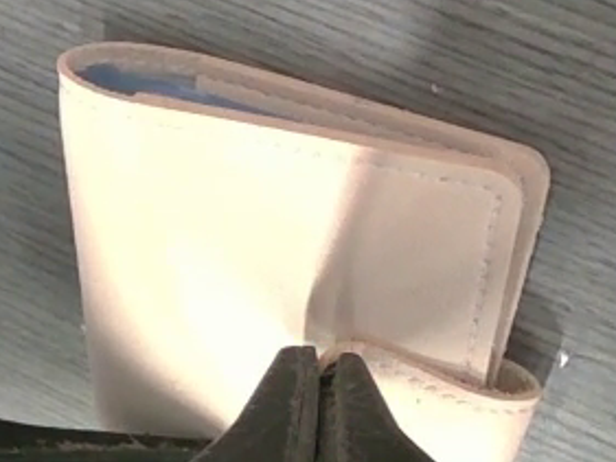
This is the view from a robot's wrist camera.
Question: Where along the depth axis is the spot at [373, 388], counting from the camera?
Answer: 12.3 centimetres

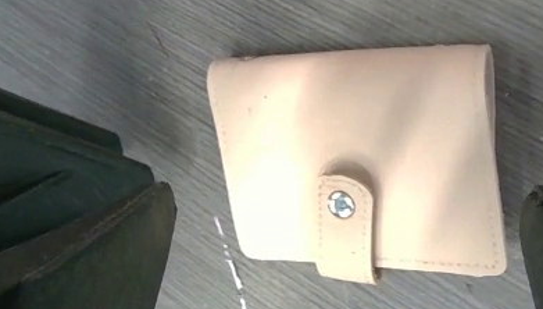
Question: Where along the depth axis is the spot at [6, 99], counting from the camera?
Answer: 24.2 centimetres

